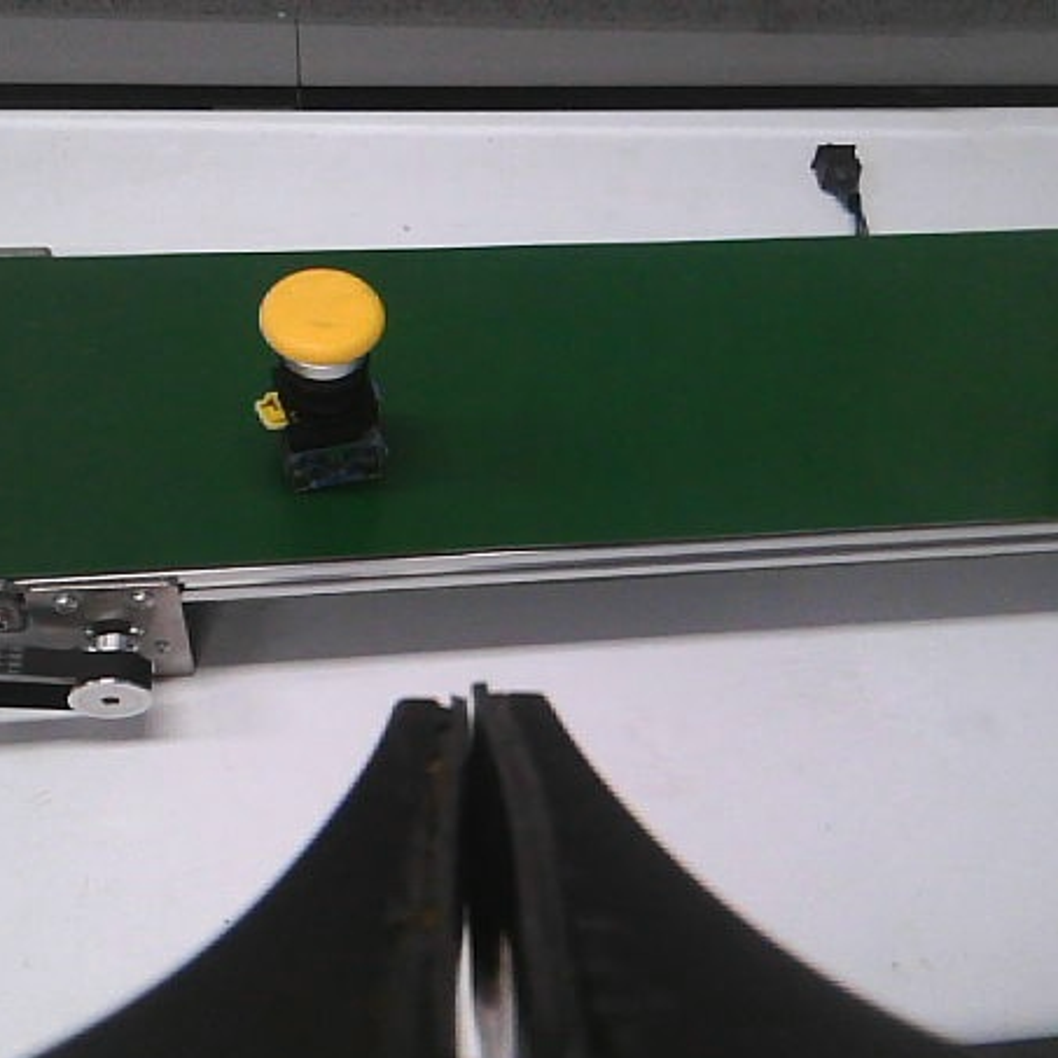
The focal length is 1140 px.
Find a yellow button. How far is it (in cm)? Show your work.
Position in the image: (318, 314)
Edge pixels: (260, 316), (384, 316)
Span in pixels = 384 − 260 = 124 px
Actual span ≈ 3.7 cm
Distance = focal length × actual span ÷ span in pixels = 1140 × 3.7 ÷ 124 = 34.0 cm
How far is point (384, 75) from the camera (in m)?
0.623
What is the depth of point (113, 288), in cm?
44.6
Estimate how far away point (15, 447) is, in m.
0.401
